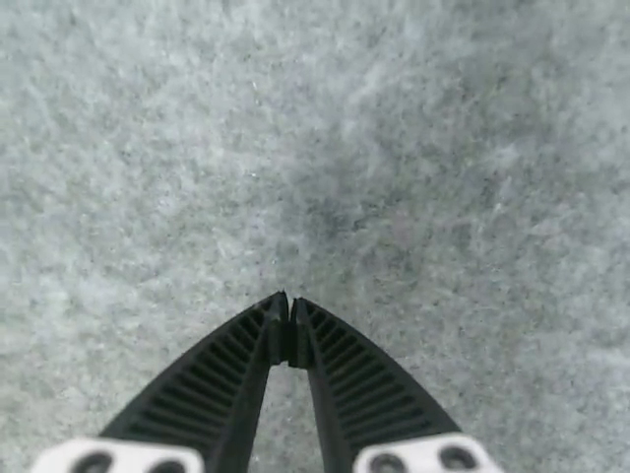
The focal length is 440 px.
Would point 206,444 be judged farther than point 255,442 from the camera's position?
No

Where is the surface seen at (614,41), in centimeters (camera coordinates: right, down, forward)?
(8.2, -5.5, 12.5)

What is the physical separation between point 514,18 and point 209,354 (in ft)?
0.39

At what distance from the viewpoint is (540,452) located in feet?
0.49

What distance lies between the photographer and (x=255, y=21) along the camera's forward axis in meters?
0.12

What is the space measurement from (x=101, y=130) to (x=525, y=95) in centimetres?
12.2

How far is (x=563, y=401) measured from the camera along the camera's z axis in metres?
0.14

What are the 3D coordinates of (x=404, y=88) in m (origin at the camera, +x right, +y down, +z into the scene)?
(0.023, -0.043, 0.127)

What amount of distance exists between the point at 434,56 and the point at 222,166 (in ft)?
0.22

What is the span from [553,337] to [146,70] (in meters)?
0.15

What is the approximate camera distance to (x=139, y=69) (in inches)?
4.95

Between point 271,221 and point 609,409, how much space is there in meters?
0.13

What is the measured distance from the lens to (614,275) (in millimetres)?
137

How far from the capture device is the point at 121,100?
12.7cm

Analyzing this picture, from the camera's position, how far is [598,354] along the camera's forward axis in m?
0.14

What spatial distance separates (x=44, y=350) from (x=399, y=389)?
11.2 centimetres

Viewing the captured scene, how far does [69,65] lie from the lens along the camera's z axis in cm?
12.5

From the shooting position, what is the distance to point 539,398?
0.14 m

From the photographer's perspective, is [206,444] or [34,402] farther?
[34,402]

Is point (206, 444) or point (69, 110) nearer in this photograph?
point (206, 444)

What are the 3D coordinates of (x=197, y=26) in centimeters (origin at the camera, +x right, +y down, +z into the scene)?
(-3.5, -5.9, 12.4)
